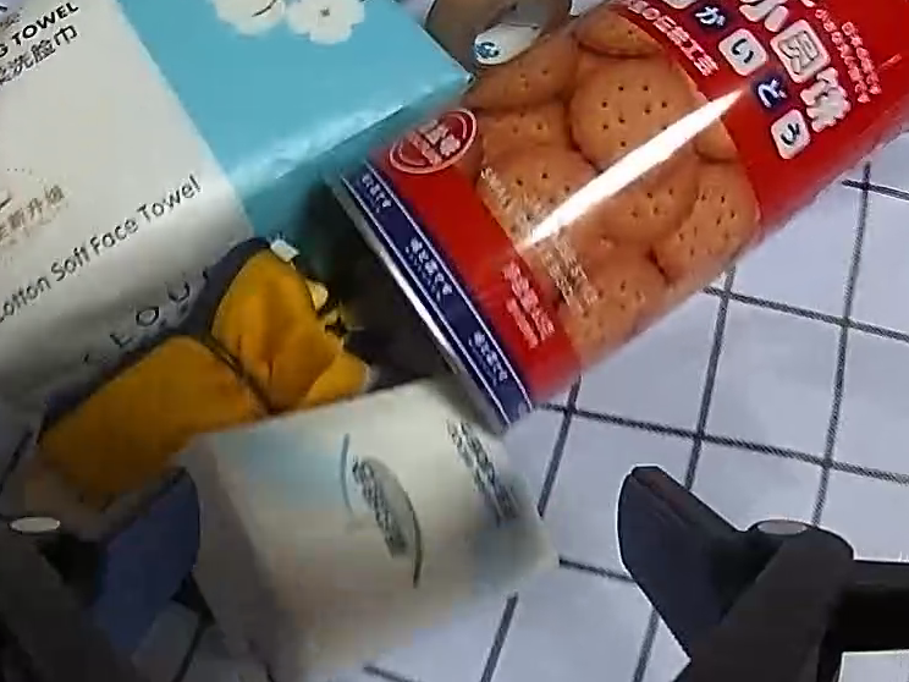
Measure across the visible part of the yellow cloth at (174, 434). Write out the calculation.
True size ≈ 6.5 cm
Edges: (95, 501), (319, 313)
Apparent size = √((319 - 95)² + (501 - 313)²) = 292 px
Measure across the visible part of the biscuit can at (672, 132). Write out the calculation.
True size ≈ 6.3 cm
Edges: (585, 15), (754, 242)
Apparent size = √((754 - 585)² + (242 - 15)²) = 283 px
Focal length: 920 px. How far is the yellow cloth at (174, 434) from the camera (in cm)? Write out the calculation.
Distance = focal length × true size / apparent size = 920 × 6.5 / 292 = 20.5 cm
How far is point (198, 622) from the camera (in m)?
0.207
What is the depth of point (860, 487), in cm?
20.5
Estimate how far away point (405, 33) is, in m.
0.220
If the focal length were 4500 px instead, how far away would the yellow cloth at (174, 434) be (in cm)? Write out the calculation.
Distance = focal length × true size / apparent size = 4500 × 6.5 / 292 = 100.2 cm
